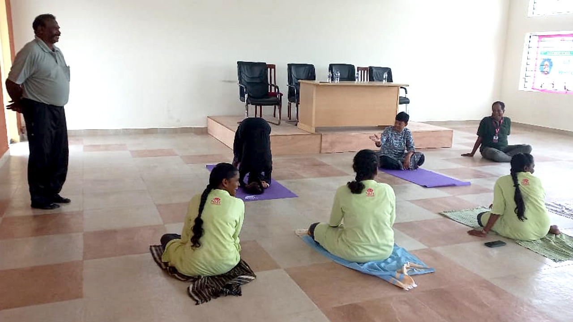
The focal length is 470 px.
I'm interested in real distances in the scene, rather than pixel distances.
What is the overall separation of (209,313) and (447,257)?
1839mm

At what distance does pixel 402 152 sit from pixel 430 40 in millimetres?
5179

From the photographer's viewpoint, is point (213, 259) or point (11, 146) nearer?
point (213, 259)

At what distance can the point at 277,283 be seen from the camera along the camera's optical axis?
2.94 m

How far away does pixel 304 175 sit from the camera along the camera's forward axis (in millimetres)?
5789

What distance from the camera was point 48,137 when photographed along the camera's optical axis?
4.07 metres

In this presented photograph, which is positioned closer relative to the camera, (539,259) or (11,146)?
(539,259)

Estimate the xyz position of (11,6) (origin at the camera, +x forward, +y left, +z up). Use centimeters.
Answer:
(738, 435, 245)

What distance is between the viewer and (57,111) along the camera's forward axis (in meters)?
4.11

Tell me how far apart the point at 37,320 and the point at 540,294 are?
9.61 feet

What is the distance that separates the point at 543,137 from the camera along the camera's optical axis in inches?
371

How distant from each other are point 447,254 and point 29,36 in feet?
24.1

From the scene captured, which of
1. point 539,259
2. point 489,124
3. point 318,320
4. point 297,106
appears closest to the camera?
point 318,320

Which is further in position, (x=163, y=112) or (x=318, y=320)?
(x=163, y=112)

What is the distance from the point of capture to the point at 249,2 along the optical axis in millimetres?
8773

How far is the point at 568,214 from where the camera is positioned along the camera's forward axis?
4.53 meters

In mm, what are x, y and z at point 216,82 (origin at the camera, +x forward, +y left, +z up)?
(8875, 1323, 1494)

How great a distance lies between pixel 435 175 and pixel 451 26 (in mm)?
5916

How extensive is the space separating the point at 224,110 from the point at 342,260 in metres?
6.25

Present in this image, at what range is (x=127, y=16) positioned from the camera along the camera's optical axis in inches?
318

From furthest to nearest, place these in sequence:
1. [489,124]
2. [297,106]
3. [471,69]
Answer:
1. [471,69]
2. [297,106]
3. [489,124]

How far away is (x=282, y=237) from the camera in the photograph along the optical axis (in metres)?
3.73

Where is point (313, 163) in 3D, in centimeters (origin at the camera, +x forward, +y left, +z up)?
(654, -37, -3)
